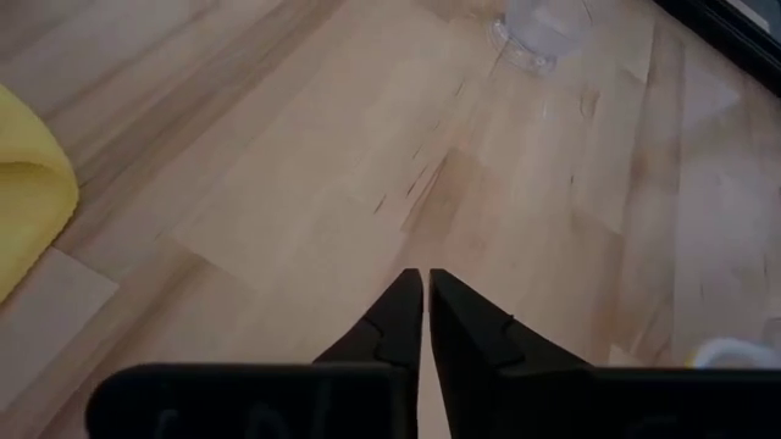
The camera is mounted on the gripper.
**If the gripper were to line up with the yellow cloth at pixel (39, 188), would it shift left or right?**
Left, judging by the image.

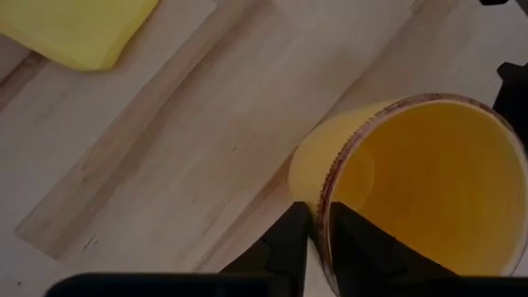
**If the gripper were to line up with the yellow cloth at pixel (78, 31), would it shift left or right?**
Left, judging by the image.

